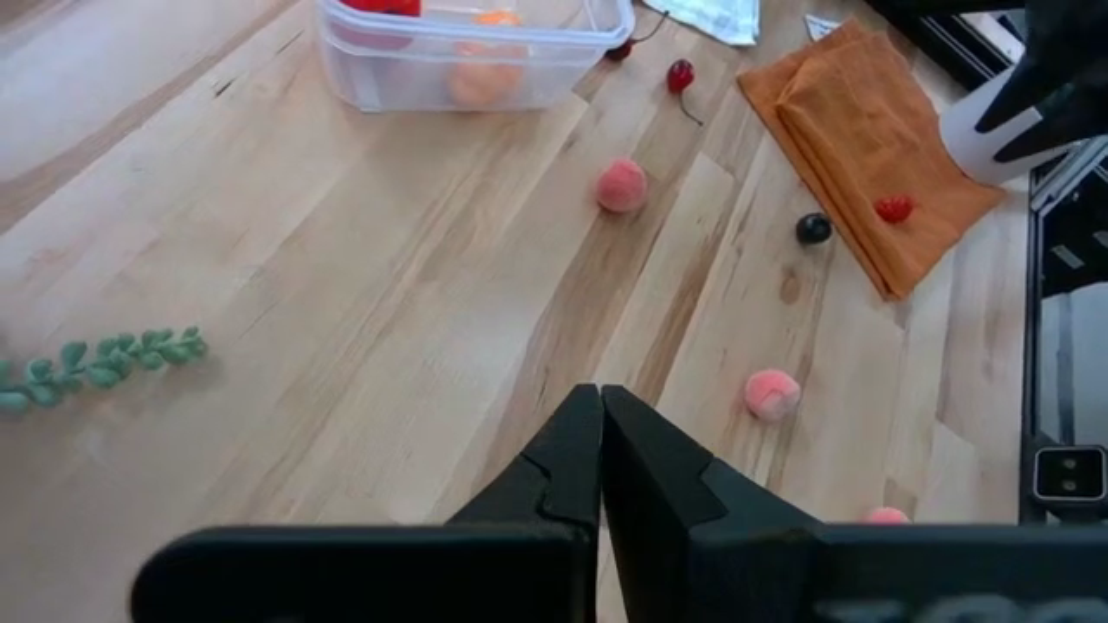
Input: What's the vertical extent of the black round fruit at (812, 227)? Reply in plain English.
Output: Its top is 1.7 cm up.
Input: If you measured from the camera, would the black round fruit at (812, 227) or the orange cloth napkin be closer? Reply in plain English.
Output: That's the black round fruit.
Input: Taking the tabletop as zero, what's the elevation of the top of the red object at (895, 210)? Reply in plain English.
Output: Its top is 2.0 cm up.
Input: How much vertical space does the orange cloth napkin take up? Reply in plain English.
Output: It stands 1.6 cm high.
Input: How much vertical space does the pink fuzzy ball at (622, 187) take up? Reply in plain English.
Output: It's 2.7 cm tall.
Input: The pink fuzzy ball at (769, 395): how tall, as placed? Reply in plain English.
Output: It's 3.0 cm tall.
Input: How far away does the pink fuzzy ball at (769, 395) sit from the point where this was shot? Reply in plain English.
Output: Depth: 34.6 cm.
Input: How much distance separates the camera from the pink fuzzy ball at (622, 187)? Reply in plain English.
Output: It's roughly 35.5 cm from the lens.
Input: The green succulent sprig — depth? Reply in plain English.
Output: That's 22.6 cm.
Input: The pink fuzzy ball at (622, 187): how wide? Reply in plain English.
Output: About 3.1 cm.
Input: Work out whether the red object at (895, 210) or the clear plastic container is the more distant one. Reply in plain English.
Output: The red object is further.
